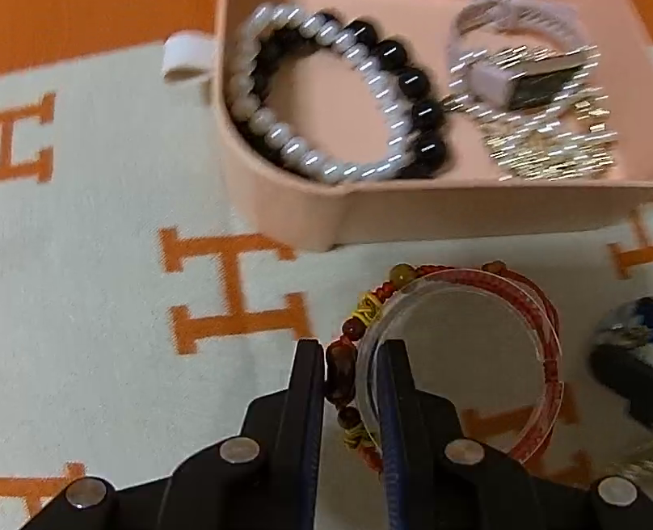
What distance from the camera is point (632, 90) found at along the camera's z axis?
17.6 centimetres

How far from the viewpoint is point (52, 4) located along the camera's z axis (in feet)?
0.625

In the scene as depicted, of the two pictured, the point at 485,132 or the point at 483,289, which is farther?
the point at 485,132

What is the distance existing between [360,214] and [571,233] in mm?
99

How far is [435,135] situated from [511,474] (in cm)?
13.3

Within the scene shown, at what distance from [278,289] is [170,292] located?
1.43 inches

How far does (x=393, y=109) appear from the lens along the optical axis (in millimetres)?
182

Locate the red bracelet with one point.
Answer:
(466,355)

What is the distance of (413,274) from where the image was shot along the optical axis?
0.134 metres

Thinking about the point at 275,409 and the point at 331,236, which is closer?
the point at 275,409

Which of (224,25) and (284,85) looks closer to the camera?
(224,25)

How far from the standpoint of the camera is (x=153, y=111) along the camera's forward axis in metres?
0.179

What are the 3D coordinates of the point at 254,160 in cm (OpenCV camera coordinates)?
(-1.8, -2.7, 12.5)

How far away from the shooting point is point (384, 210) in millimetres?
142

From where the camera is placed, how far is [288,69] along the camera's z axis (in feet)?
0.617

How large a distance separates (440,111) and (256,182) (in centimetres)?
8.4

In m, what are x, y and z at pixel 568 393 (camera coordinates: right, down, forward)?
(0.089, 0.049, 0.165)

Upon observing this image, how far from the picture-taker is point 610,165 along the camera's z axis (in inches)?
7.32
